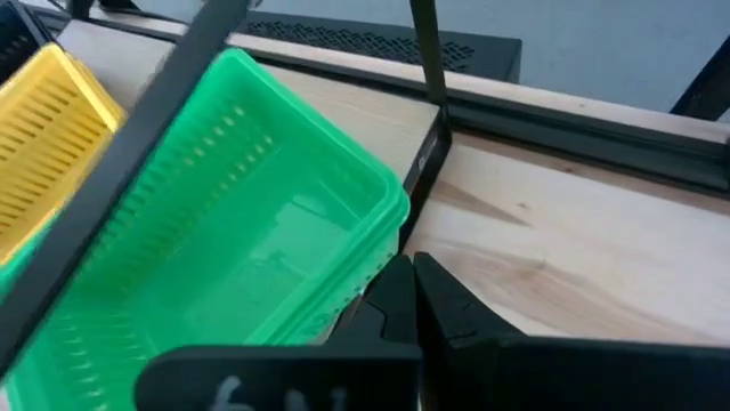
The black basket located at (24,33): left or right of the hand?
Left
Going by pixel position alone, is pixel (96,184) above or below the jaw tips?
Above
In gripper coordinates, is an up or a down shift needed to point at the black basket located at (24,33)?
Up
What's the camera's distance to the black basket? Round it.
27 centimetres
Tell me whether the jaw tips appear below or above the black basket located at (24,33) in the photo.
Below
